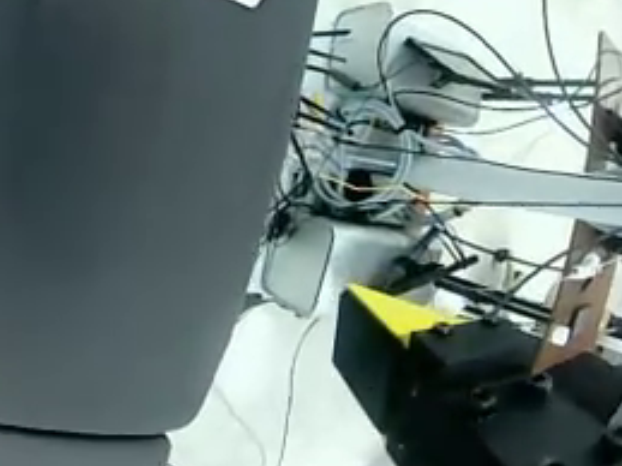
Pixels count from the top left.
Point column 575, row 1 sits 2.5 meters from the camera.
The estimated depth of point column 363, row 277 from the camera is 1.3 meters.
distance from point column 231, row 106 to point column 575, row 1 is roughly 2.9 meters
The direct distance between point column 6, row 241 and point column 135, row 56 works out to 0.2 meters.
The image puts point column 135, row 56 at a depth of 0.4 meters.
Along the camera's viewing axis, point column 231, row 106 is 0.5 meters out.
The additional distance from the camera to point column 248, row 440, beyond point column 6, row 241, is 1.3 meters.
